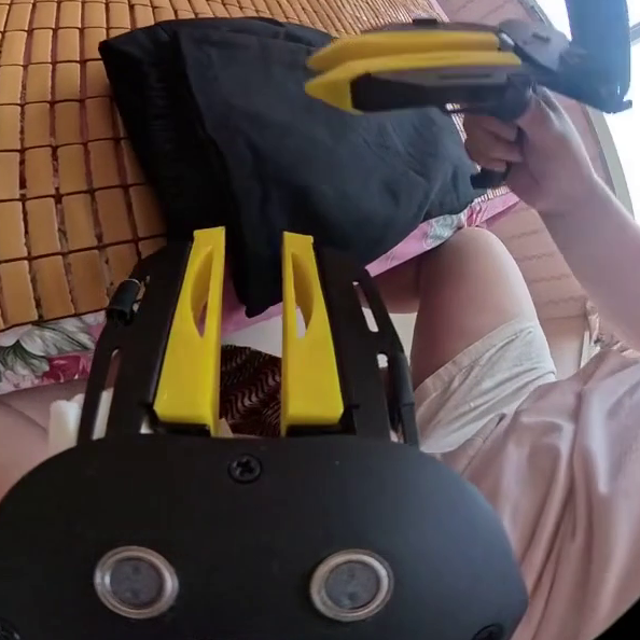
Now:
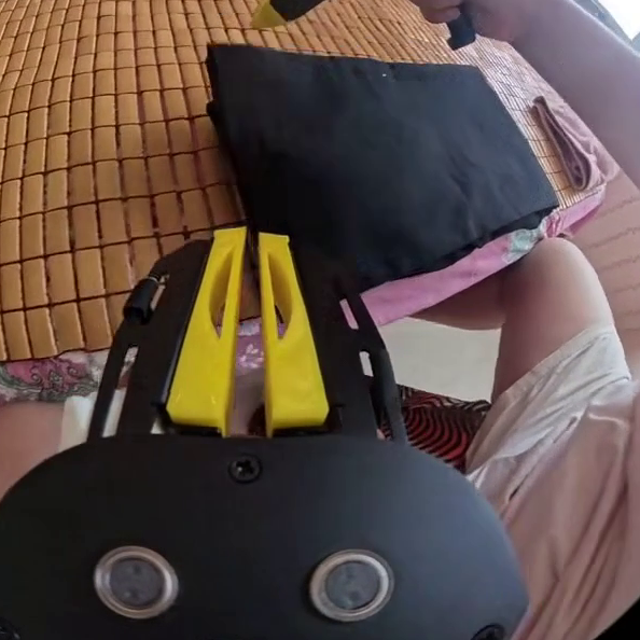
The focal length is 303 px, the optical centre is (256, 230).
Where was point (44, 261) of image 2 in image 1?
out of view
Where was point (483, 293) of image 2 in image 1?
[398, 277]
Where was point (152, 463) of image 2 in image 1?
on the gripper
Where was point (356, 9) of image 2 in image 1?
out of view
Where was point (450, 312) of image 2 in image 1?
hidden
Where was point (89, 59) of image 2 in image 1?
out of view
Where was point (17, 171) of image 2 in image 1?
out of view
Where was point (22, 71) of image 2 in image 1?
out of view
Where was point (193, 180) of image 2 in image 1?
[74, 133]
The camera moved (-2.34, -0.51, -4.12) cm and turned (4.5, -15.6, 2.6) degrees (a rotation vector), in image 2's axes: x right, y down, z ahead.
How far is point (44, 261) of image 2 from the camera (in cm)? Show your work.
In image 1: out of view, so can't triangulate
Depth by eye ~ 21.9 cm
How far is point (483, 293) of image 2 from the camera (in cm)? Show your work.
In image 1: (398, 277)
Lens distortion: too large to triangulate
Depth by eye ~ 47.0 cm
